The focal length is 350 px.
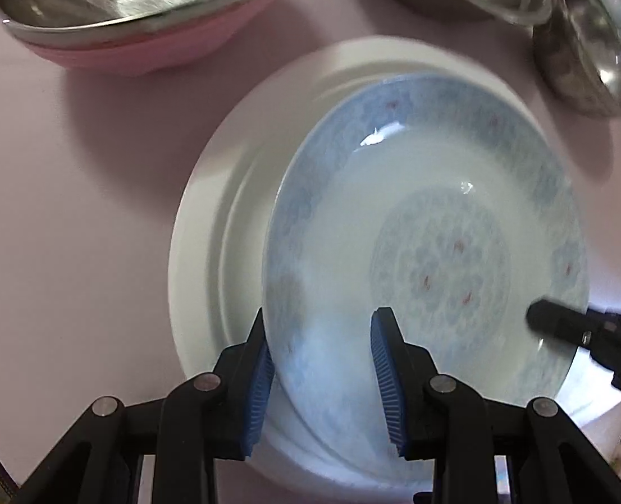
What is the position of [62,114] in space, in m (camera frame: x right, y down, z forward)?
(-0.116, -0.061, 0.120)

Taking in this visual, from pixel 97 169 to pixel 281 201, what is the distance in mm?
84

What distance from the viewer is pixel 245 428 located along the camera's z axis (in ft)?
0.227

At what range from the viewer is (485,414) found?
0.064 metres

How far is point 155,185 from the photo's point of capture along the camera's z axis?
133 mm

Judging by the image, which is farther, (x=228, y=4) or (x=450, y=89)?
(x=450, y=89)

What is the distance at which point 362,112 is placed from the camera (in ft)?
0.415

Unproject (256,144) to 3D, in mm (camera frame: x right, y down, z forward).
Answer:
(-20, -40, 124)

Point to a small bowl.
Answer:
[588,58]

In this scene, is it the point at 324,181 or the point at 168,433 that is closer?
the point at 168,433

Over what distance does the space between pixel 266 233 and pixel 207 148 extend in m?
0.039

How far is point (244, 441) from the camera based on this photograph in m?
0.067

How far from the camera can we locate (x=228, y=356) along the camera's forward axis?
0.302ft

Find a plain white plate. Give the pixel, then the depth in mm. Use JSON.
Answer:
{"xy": [211, 243], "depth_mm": 118}

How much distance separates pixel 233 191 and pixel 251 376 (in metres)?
0.067

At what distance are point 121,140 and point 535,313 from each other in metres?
0.219

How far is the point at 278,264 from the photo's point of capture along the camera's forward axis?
122 mm

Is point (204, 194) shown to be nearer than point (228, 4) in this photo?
No

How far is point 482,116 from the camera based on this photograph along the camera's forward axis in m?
0.143
